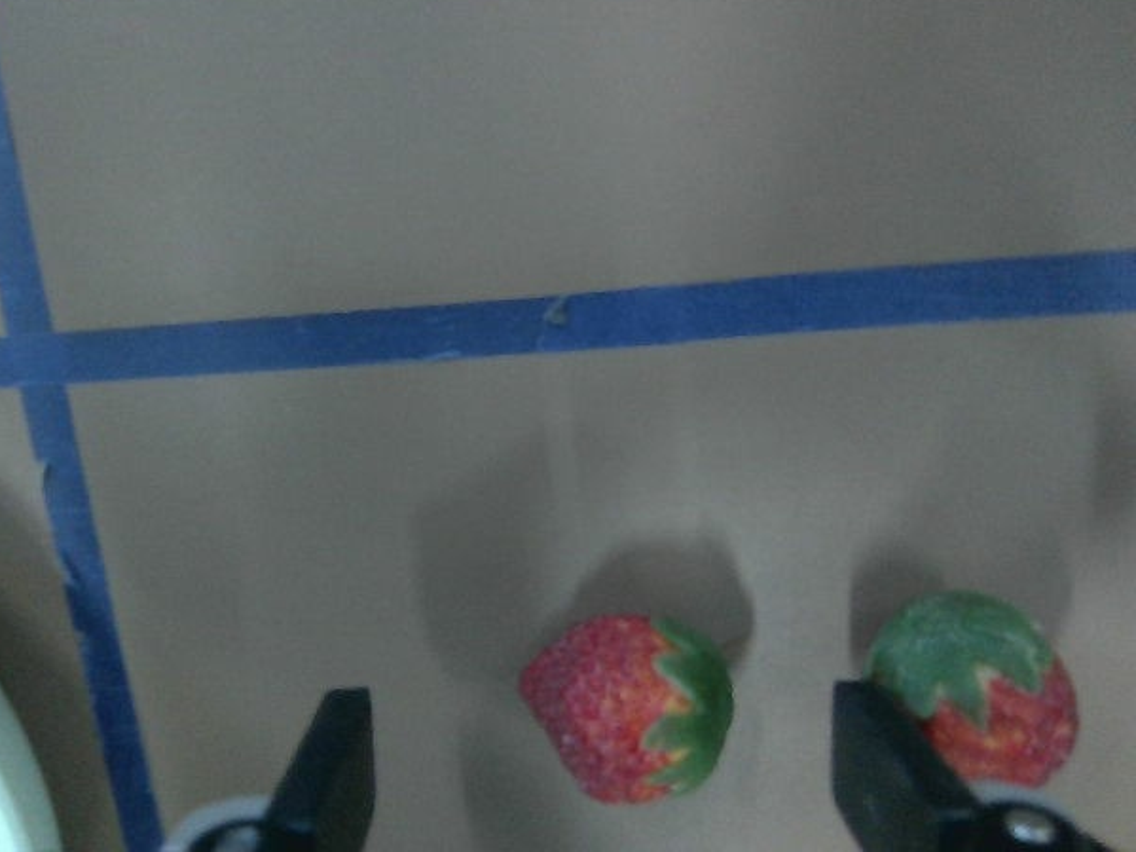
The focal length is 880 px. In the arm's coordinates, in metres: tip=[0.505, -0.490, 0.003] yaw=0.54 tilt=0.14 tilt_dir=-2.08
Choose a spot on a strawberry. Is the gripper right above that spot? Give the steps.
Strawberry: pixel (628, 695)
Spot straight below the gripper: (598, 716)
Gap right in the picture ≈ 0.006 m
Gap up in the picture ≈ 0.015 m
Picture right, in the arm's axes = (cos(yaw), sin(yaw)) = (cos(0.54), sin(0.54)) = (0.858, 0.514)
Picture up, in the arm's axes = (-sin(yaw), cos(yaw)) = (-0.514, 0.858)
Move = gap right · picture right + gap up · picture up = 0.006 · (0.858, 0.514) + 0.015 · (-0.514, 0.858) = (-0.003, 0.016) m
Goal = tip + move = (0.505, -0.490) + (-0.003, 0.016) = (0.502, -0.474) m
Length of the move = √((-0.003)² + 0.016²) = 0.016 m
Lined up (within 0.02 m)? 0.016 < 0.02, so yes
